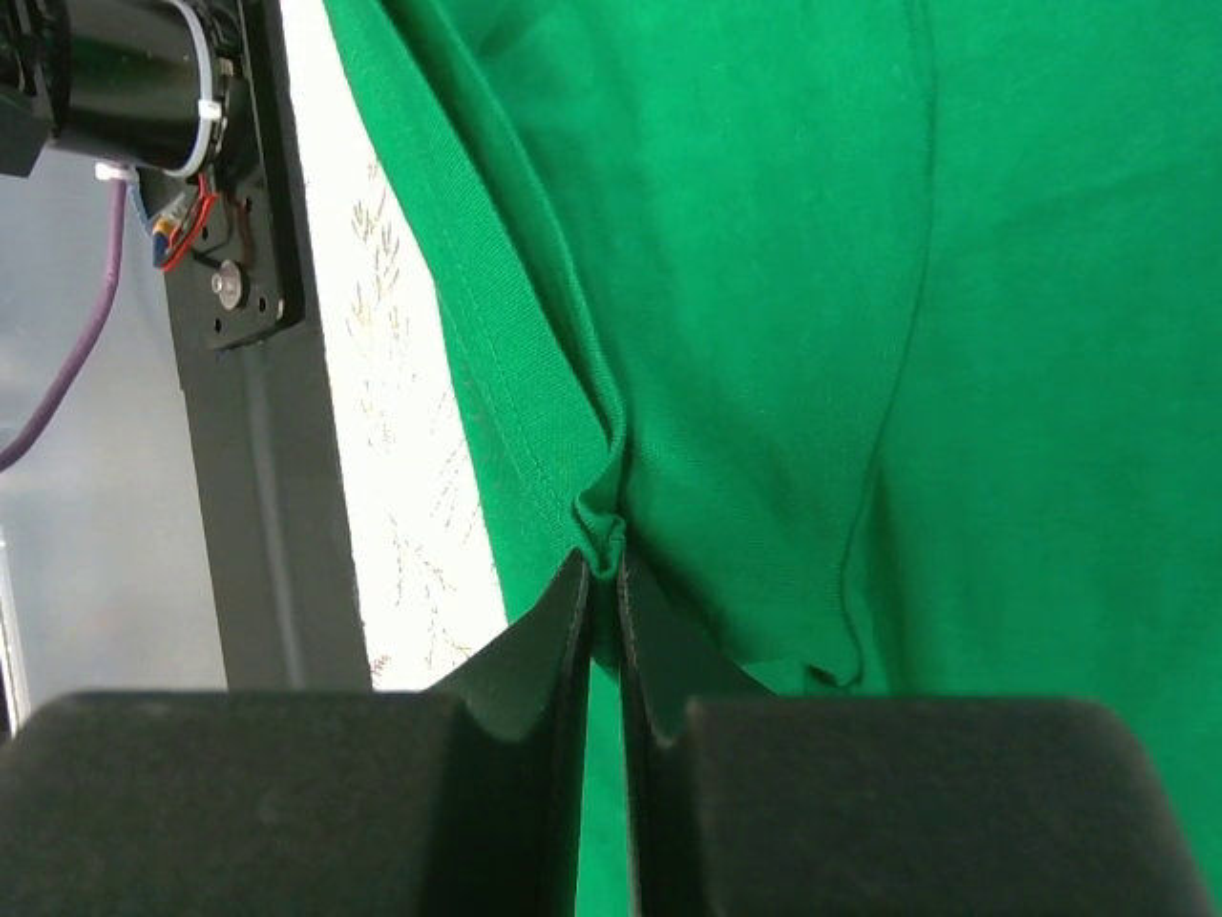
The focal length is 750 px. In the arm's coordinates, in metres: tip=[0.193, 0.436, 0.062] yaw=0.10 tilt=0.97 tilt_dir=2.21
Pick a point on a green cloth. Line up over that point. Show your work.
Green cloth: pixel (829, 291)
Where the gripper would land: (650, 551)
Gap right in the picture ≈ 0.035 m
Gap up in the picture ≈ 0.053 m
Picture right, in the arm's axes = (cos(yaw), sin(yaw)) = (cos(0.10), sin(0.10)) = (0.995, 0.100)
Picture up, in the arm's axes = (-sin(yaw), cos(yaw)) = (-0.100, 0.995)
Move = gap right × picture right + gap up × picture up = 0.035 × (0.995, 0.100) + 0.053 × (-0.100, 0.995) = (0.030, 0.056) m
New position = tip + move = (0.193, 0.436) + (0.030, 0.056) = (0.223, 0.492) m
Distance to move = √(0.030² + 0.056²) = 0.064 m
Lined up to begin with (within 0.02 m)? 0.064 ≥ 0.02, so no
